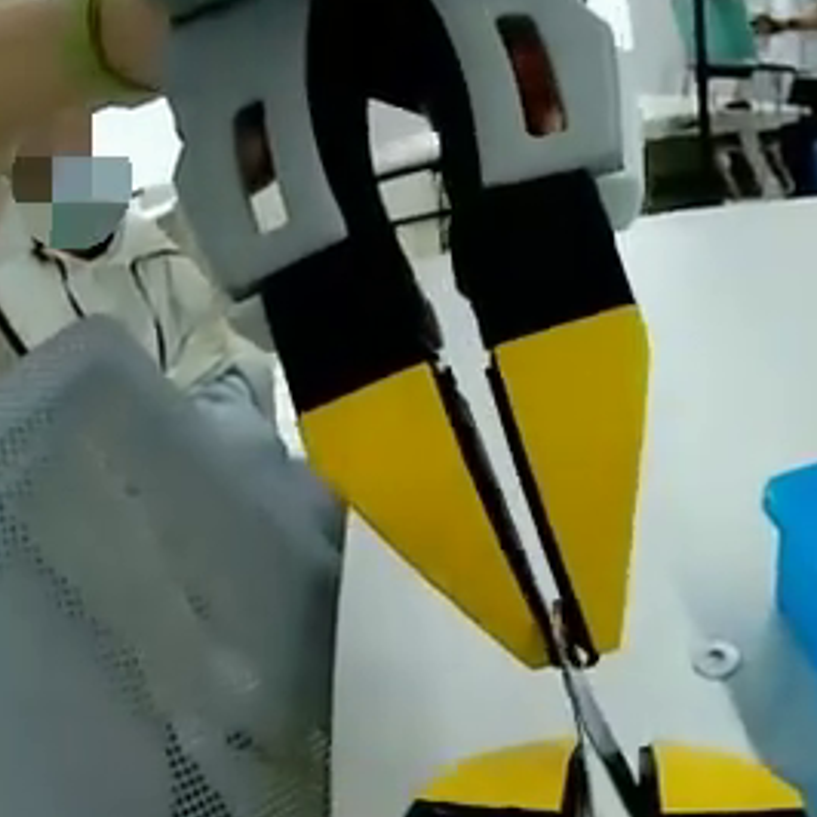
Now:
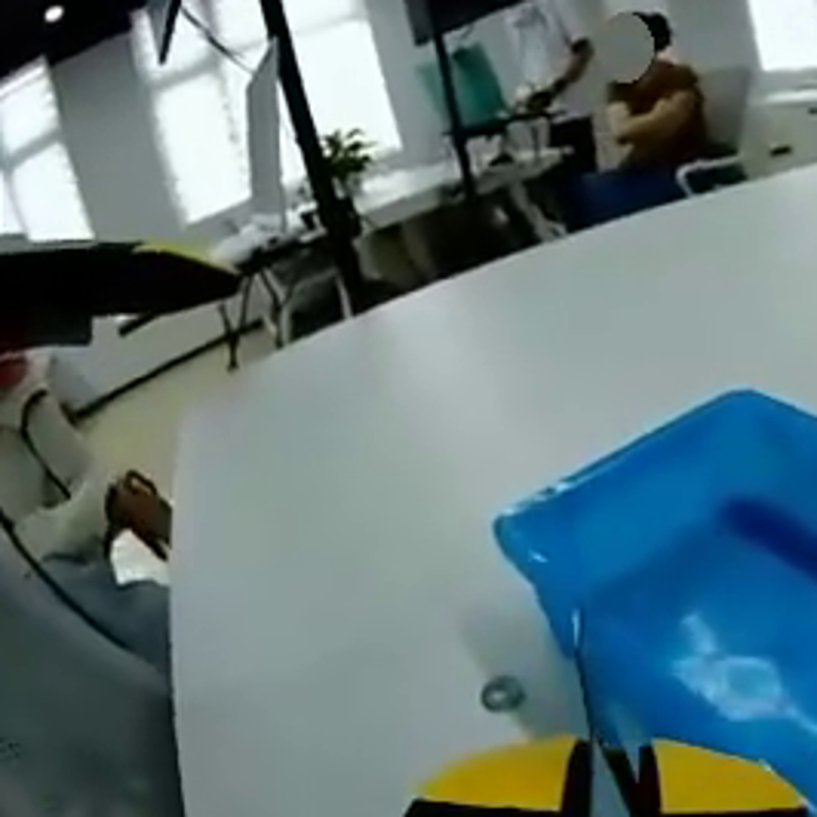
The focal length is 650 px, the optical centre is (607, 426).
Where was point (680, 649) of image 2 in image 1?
out of view
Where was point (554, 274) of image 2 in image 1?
[797, 234]
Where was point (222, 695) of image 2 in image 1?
[400, 585]
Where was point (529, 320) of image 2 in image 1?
[773, 276]
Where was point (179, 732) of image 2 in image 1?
[342, 613]
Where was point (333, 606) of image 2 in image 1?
hidden
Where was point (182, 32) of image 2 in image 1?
out of view
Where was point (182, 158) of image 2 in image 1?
hidden
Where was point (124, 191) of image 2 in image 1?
hidden
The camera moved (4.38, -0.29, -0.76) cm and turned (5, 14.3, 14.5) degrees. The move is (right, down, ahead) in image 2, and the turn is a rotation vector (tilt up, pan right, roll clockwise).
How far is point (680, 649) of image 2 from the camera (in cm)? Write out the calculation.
Same point in image 1: out of view, so can't triangulate
Estimated depth ≈ 21.6 cm
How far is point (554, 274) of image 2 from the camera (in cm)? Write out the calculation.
Same point in image 1: (797, 234)
Lens distortion: too large to triangulate
Estimated depth ≈ 67.5 cm
